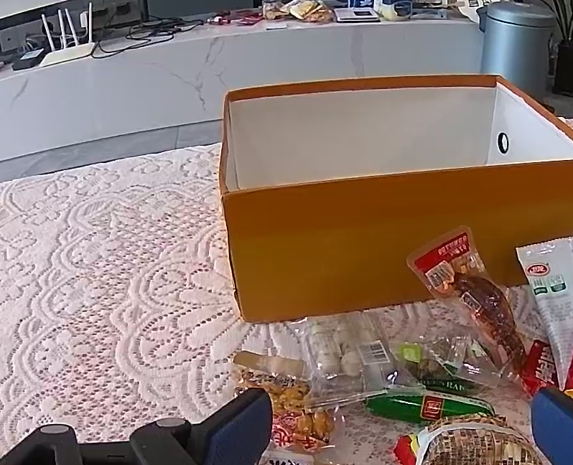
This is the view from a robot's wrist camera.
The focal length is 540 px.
How far does the camera sit from the dark meat packet at (478,300)? I need it in cm. Leave out the unit. -> 34.1
How big is the depth gap between the spot at pixel (133,139) and the green sausage at (424,407)? I need it in cm. Leave out the unit. -> 147.8
i need the depth for the open orange box at (399,250)
I need it in cm. Leave out the unit. -> 37.8
Measure the straight-line distance from the spot at pixel (133,139) to the dark meat packet at (478,300). I need it in cm. Leave out the unit. -> 162.4
What's the camera depth reading for the white sachet at (553,285)? I need it in cm. Leave out the unit. -> 35.8
Do you think the spot at pixel (398,16) or the spot at pixel (551,225) is closer to the camera? -> spot at pixel (551,225)
Depth to the spot at pixel (472,349), please. I need it in cm. Leave out the unit. -> 30.3
Estimate the real-world distance between the white sachet at (553,285) and the green sausage at (424,407). I need it in cm. Leave out the unit. -> 14.4
